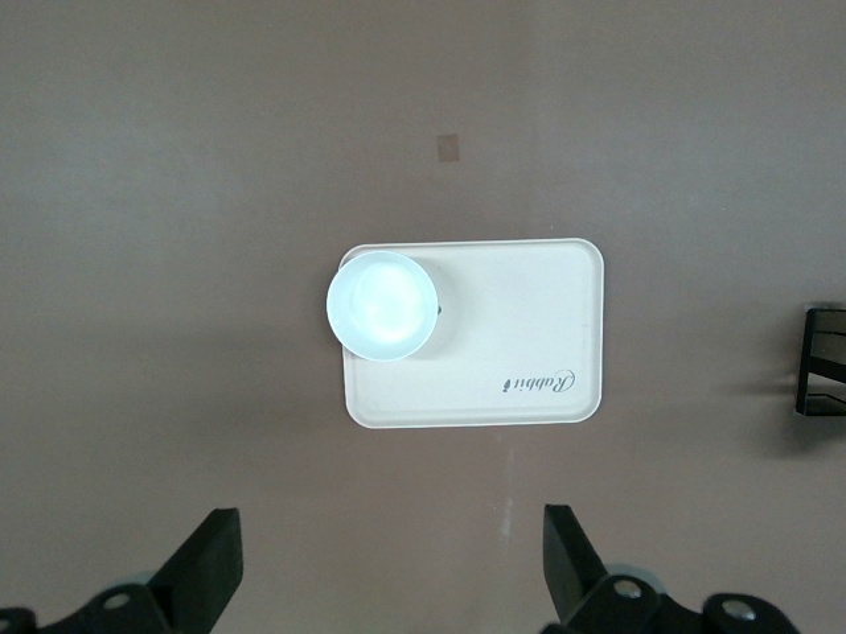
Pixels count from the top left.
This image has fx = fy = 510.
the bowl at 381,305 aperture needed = 119 mm
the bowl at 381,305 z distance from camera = 582 mm
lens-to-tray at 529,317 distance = 604 mm
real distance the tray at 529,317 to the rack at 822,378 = 363 mm
